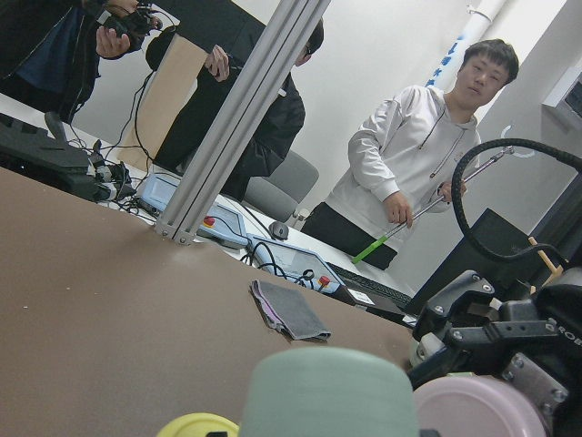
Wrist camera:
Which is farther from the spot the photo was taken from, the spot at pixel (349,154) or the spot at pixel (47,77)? The spot at pixel (349,154) is deeper.
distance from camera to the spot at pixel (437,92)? It's roughly 1.77 metres from the lens.
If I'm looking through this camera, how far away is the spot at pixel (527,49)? 2.28 metres.
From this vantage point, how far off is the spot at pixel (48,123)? 0.99 metres from the camera.
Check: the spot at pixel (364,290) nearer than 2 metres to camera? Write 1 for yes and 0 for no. 1
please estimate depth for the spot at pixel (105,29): About 1.35 metres from the camera.
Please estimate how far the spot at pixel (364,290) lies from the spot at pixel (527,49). Just about 1.81 metres.
